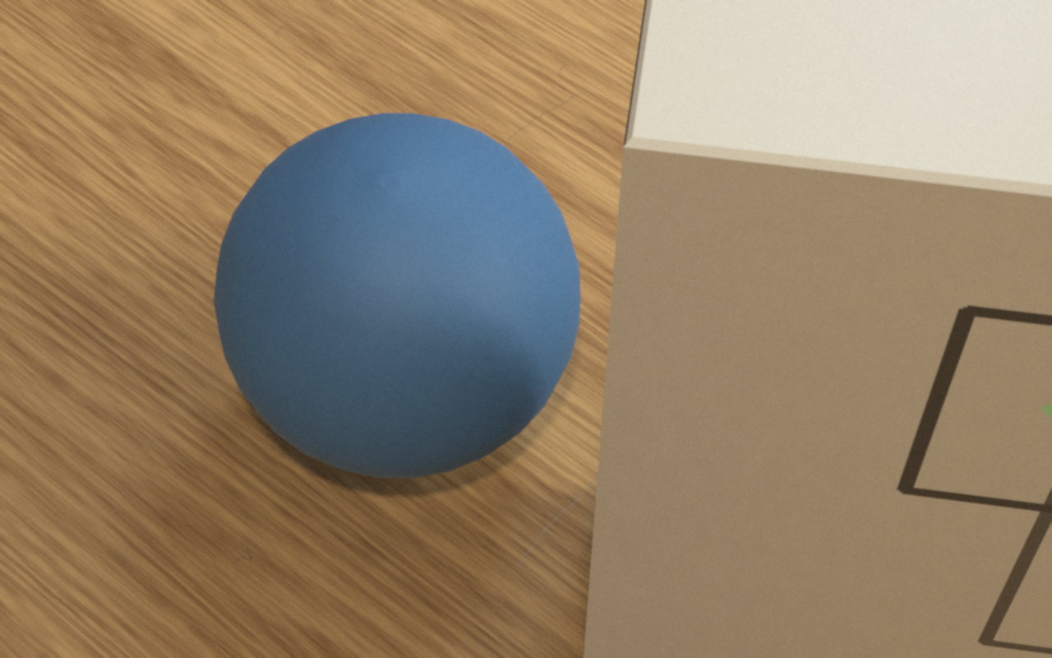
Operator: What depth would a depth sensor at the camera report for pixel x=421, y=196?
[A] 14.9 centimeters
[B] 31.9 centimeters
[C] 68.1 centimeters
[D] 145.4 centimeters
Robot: [B]
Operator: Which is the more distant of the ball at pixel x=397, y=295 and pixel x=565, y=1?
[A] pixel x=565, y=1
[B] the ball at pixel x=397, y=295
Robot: [A]
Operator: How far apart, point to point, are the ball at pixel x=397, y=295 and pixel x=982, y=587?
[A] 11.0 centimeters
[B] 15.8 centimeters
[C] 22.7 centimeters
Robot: [A]
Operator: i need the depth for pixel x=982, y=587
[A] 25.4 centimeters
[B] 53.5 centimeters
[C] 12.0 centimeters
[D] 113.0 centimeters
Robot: [A]
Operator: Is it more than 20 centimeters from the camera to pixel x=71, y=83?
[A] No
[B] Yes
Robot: [B]
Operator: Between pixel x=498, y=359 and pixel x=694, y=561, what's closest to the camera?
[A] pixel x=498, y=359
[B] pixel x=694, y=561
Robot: [B]
